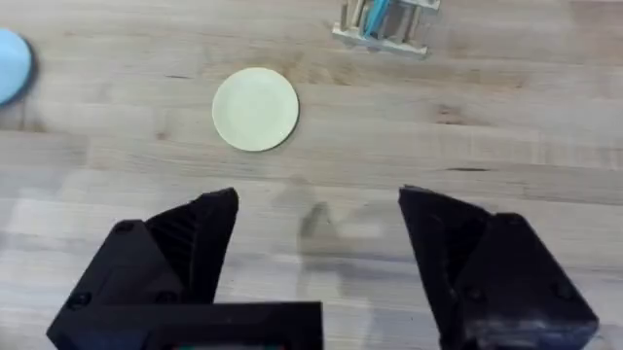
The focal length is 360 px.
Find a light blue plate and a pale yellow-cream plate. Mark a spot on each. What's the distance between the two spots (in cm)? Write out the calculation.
Light blue plate: pixel (16, 57), depth ≈ 49.9 cm
Pale yellow-cream plate: pixel (256, 100), depth ≈ 47.6 cm
Difference in the image plane ≈ 34.7 cm
Depth difference = 49.9 - 47.6 = 2.3 cm
Total distance = √(difference in the image plane² + depth difference²) = √(34.7² + 2.3²) = 34.8 cm
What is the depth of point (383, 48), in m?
0.47
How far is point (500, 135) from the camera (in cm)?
45.6
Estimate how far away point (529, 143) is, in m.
0.45
